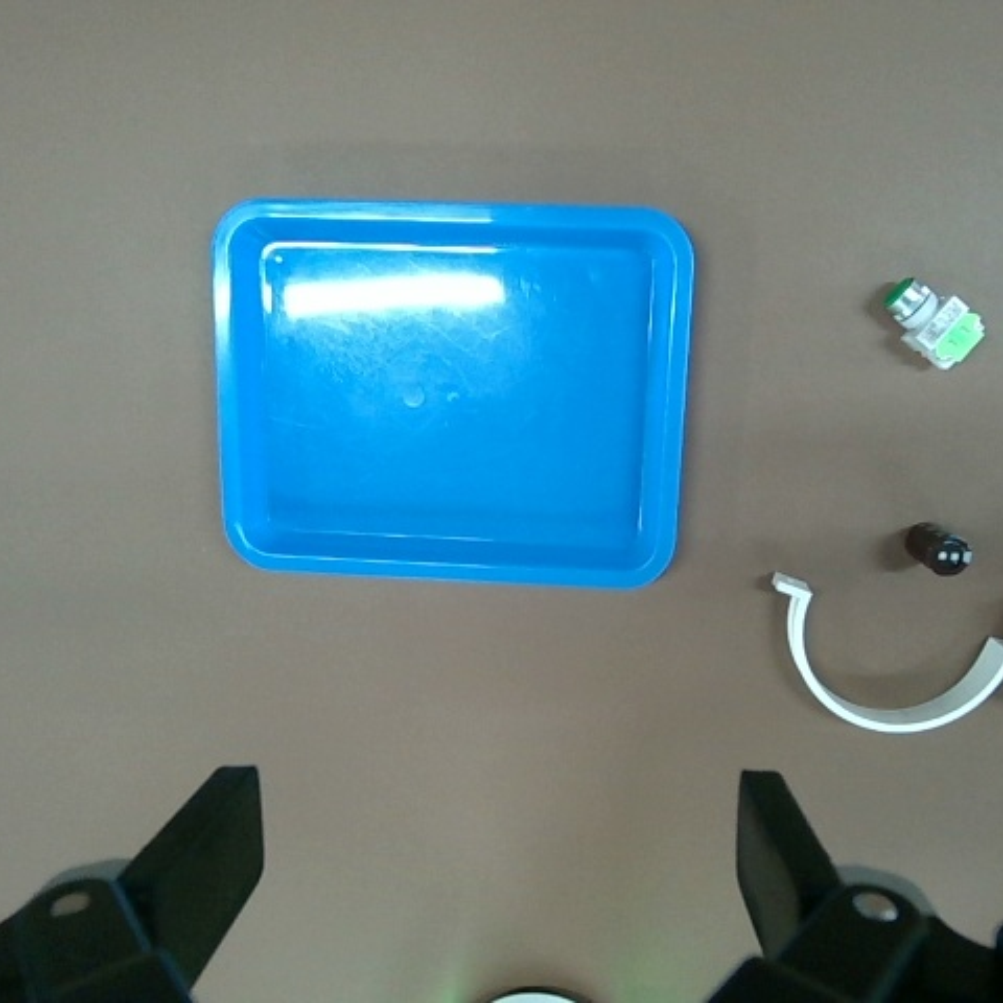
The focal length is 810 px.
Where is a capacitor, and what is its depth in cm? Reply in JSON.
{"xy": [930, 544], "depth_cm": 56.4}
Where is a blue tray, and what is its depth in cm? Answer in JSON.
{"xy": [452, 381], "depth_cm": 59.4}
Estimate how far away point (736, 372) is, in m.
0.582
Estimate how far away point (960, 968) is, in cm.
10.0
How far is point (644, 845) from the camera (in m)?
0.660
